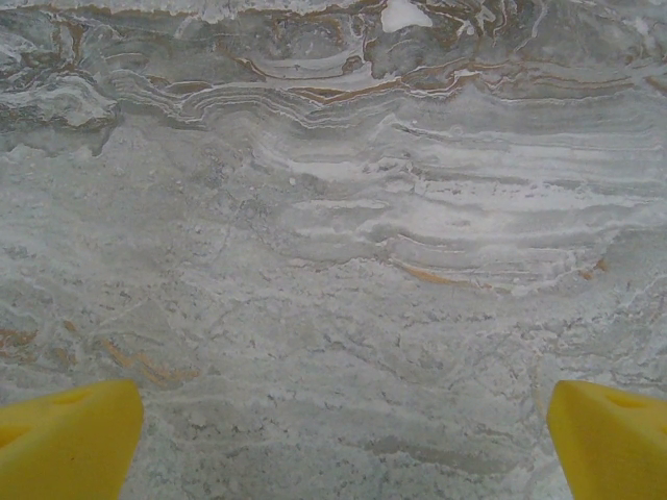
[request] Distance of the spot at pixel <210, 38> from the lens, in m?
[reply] 0.165 m.
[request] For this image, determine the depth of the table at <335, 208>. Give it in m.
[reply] It's about 0.148 m away.
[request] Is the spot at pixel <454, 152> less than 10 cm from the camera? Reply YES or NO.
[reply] NO
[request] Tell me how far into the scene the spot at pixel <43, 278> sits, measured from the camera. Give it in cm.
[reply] It's 13.6 cm away.
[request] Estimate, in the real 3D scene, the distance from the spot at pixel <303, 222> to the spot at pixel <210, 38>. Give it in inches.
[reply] Just about 3.5 in.
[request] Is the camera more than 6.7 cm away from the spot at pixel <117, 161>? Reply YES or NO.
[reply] YES
